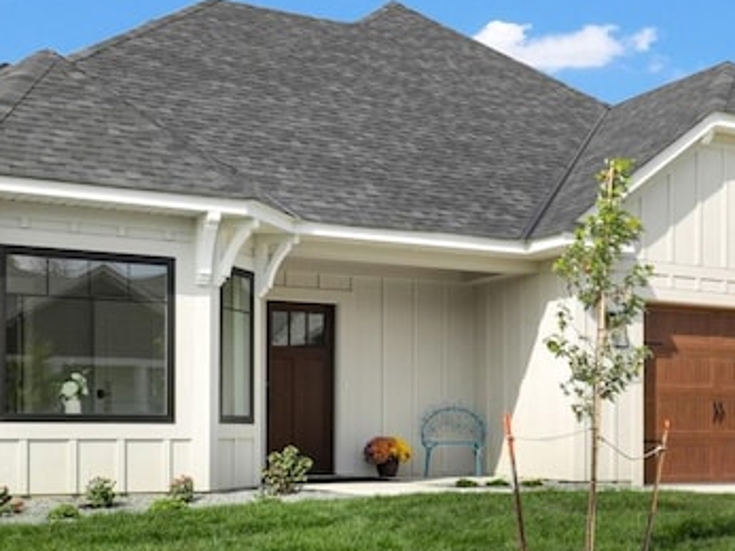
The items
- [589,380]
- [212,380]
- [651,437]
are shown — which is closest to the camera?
[589,380]

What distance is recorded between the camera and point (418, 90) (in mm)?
17808

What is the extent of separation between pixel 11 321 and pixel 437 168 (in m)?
6.04

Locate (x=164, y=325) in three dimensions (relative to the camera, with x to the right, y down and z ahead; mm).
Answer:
(-2000, 490, 12709)

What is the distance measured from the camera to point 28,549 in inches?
353

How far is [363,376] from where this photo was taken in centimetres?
1574

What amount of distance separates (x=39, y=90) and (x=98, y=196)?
6.40 feet

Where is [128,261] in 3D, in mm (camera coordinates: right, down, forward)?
(-2327, -134, 12571)

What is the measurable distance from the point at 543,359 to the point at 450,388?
163 centimetres

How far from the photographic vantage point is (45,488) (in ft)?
39.4

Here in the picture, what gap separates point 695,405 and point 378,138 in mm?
5102

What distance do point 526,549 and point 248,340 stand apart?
18.3ft

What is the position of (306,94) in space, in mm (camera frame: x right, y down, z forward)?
(-790, -2330, 16610)

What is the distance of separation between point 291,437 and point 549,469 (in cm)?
308

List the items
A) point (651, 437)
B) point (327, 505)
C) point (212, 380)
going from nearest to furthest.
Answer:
point (327, 505) → point (212, 380) → point (651, 437)

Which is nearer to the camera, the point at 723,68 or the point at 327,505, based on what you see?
the point at 327,505

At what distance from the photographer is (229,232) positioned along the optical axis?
1303 centimetres

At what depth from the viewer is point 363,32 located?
61.5ft

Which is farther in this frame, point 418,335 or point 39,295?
point 418,335

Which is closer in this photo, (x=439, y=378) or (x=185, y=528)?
(x=185, y=528)

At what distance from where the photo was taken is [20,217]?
12104 mm

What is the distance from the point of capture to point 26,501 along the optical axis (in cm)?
1170

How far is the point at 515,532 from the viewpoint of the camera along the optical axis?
9564mm
